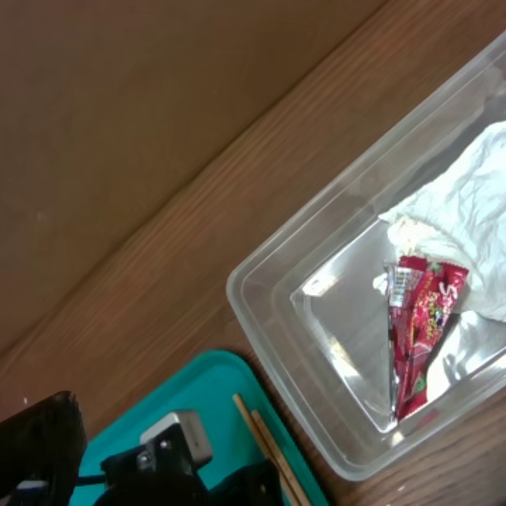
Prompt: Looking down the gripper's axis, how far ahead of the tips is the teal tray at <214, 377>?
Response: About 31 cm along the axis.

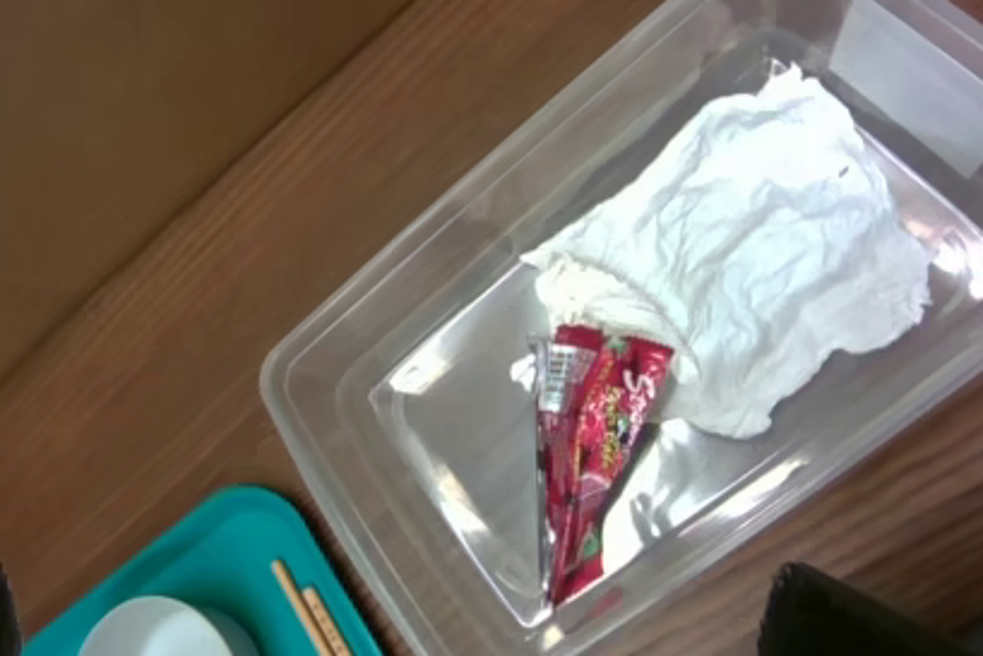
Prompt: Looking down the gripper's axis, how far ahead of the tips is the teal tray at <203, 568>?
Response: About 31 cm along the axis.

